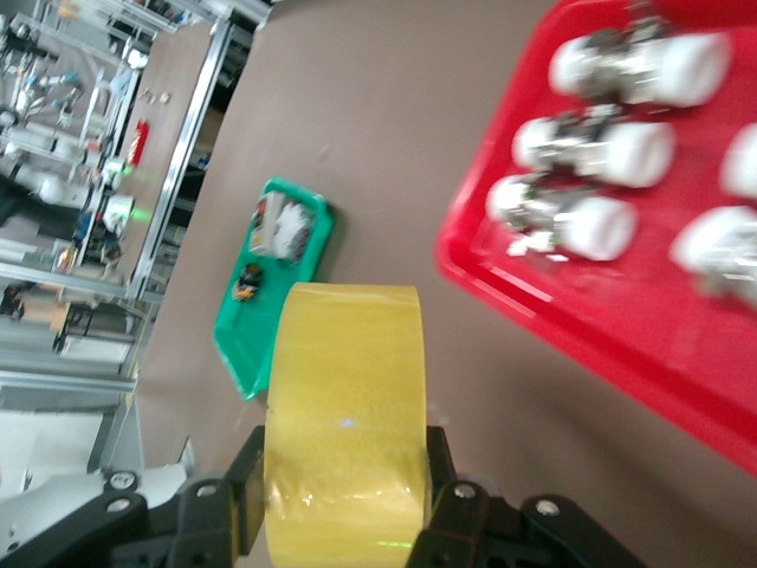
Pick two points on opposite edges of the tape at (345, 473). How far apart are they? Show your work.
Actual span ≈ 4.9 cm
Opposite edges: (266, 426), (425, 426)
Span in the image = 425 - 266 = 159 px
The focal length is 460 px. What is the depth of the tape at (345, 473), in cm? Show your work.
Depth = focal length · actual span / span in the image = 460 · 4.9 / 159 = 14.2 cm
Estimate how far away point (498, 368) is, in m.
0.39
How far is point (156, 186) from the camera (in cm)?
198.4
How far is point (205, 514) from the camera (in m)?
0.11
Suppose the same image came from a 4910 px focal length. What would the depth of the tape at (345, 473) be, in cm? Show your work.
Depth = focal length · actual span / span in the image = 4910 · 4.9 / 159 = 151.3 cm
